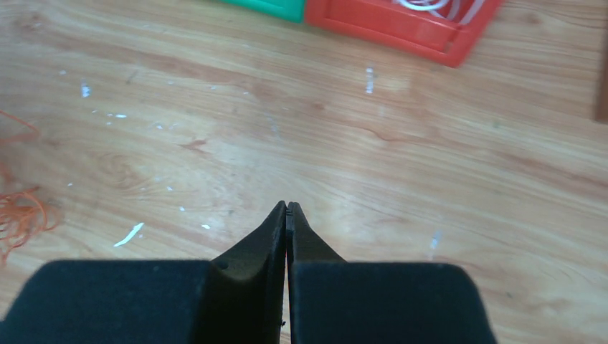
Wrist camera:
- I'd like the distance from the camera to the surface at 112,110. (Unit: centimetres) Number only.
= 27.4
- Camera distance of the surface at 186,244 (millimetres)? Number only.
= 267
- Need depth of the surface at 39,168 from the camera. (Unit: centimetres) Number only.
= 28.0
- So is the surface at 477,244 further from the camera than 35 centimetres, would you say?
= no
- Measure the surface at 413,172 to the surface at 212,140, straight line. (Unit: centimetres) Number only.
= 17.0
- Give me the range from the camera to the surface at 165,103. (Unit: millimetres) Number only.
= 270
